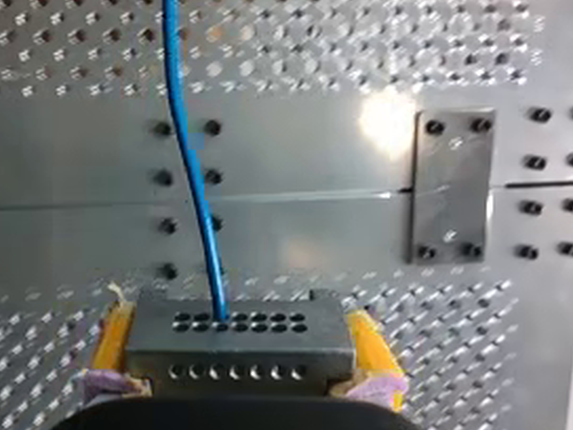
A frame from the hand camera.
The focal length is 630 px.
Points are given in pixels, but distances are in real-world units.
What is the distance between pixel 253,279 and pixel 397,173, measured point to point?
Around 11.5 cm.
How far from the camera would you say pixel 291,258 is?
Around 41.6 cm.
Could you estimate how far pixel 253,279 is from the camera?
Around 41.4 cm.
